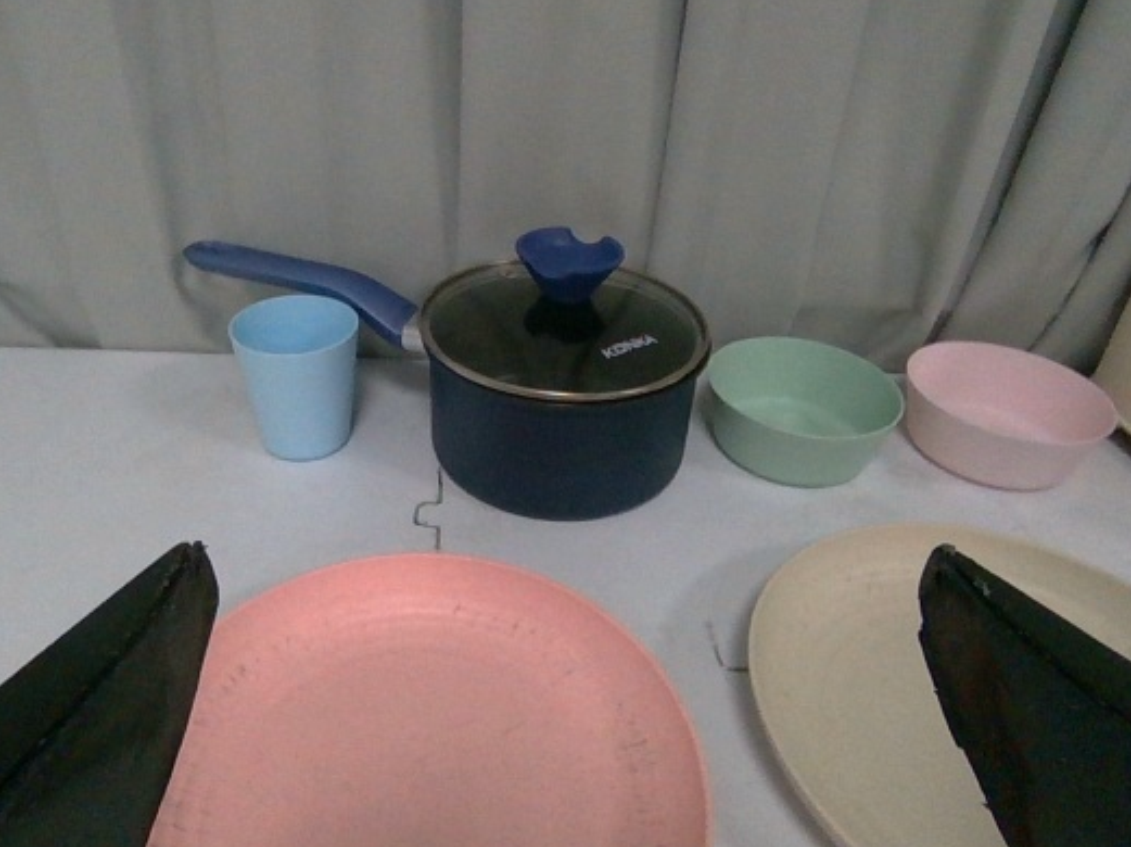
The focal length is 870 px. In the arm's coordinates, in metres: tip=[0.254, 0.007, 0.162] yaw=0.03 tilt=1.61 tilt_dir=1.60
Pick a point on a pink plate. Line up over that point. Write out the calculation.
Pink plate: pixel (439, 726)
Where the gripper would land: below the image
Gap right in the image ≈ -0.013 m
Gap up in the image ≈ 0.184 m
Image right, in the arm's axes = (cos(yaw), sin(yaw)) = (cos(0.03), sin(0.03)) = (1.000, 0.030)
Image up, in the arm's axes = (-sin(yaw), cos(yaw)) = (-0.030, 1.000)
Move = gap right × image right + gap up × image up = -0.013 × (1.000, 0.030) + 0.184 × (-0.030, 1.000) = (-0.019, 0.184) m
New position = tip + move = (0.254, 0.007) + (-0.019, 0.184) = (0.235, 0.191) m
Length of the move = √((-0.019)² + 0.184²) = 0.185 m
Lined up to begin with (within 0.02 m)? 0.185 ≥ 0.02, so no
